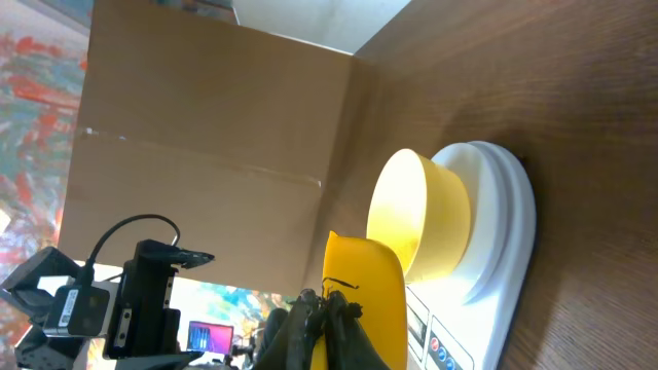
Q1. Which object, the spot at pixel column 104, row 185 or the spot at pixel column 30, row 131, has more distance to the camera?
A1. the spot at pixel column 30, row 131

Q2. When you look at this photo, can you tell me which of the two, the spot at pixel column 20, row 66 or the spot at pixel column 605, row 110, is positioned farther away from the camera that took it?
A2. the spot at pixel column 20, row 66

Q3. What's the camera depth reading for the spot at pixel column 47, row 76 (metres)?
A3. 2.123 m

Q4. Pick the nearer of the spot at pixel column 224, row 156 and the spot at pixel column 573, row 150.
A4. the spot at pixel column 573, row 150

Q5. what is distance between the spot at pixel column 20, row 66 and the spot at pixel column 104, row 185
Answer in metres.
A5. 1.819 m

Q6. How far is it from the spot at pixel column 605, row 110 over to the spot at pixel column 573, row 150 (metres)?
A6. 0.030 m

